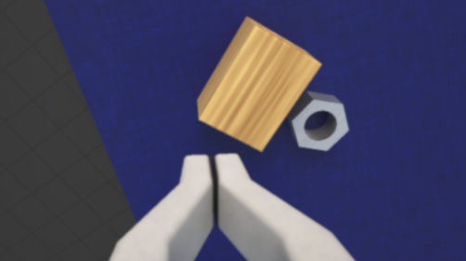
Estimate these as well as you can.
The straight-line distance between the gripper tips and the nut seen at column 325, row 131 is 18.7 cm.
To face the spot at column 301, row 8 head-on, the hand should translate 7.5 cm right and 4.2 cm up.
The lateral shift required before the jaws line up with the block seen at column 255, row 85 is 3.8 cm right.
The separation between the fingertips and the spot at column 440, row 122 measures 25.7 cm.
